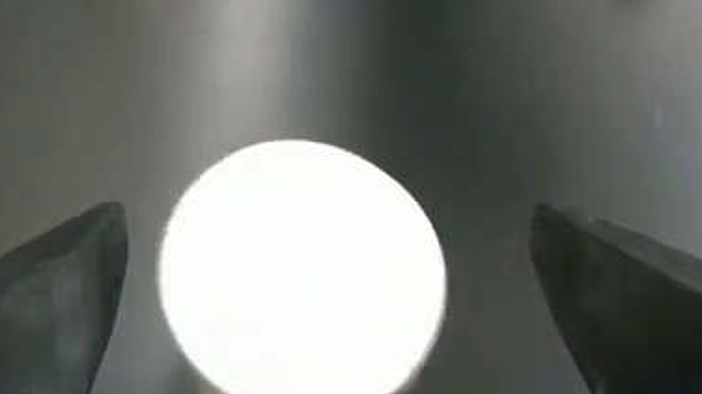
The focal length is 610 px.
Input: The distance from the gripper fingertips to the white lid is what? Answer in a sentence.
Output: The distance separating the white lid from the fingertips is 1.5 cm.
